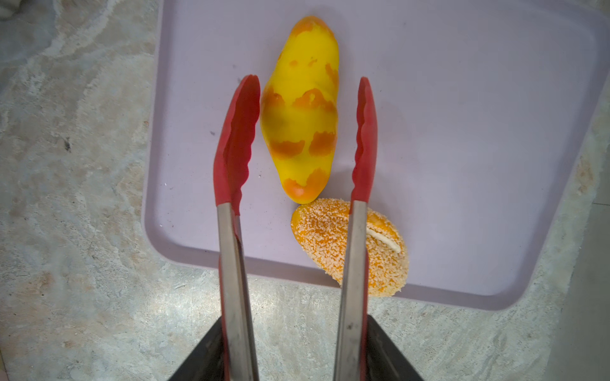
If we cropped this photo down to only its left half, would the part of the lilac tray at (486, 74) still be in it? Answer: No.
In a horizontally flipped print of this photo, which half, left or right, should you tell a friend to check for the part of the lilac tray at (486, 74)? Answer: Left.
